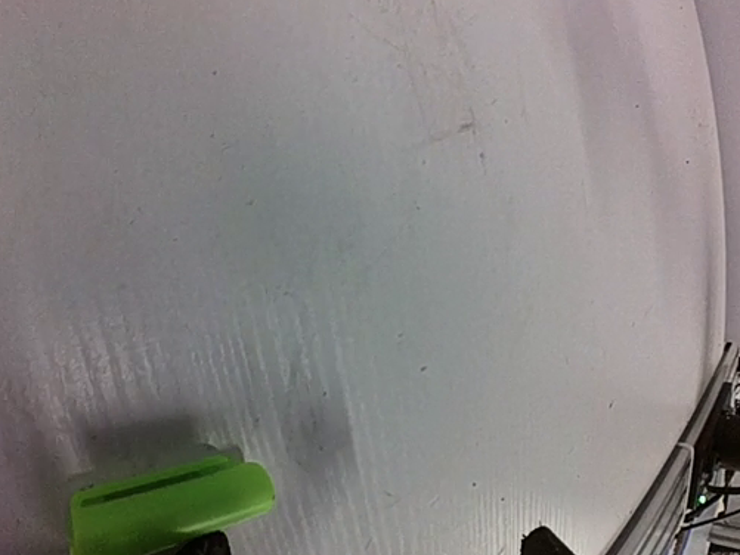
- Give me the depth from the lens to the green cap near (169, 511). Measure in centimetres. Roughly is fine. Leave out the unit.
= 8
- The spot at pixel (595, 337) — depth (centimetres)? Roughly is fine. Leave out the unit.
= 22
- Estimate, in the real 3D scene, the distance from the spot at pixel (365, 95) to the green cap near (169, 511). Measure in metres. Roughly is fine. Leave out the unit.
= 0.10
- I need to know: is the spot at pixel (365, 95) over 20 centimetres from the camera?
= no
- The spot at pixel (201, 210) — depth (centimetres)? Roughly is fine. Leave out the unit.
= 9
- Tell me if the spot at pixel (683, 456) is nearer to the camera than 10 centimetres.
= no
